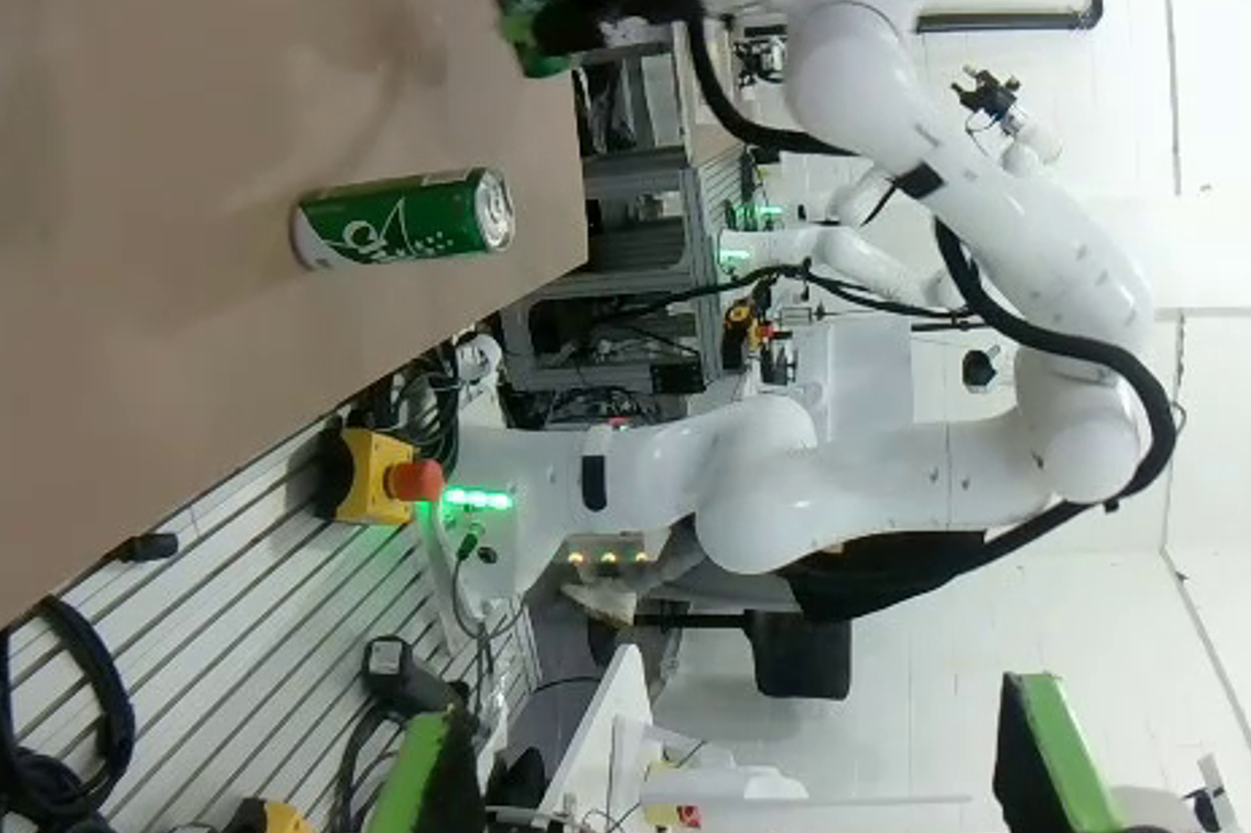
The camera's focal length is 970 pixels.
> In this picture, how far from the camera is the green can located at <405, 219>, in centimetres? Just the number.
54.9
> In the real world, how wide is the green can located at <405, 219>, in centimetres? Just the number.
4.9
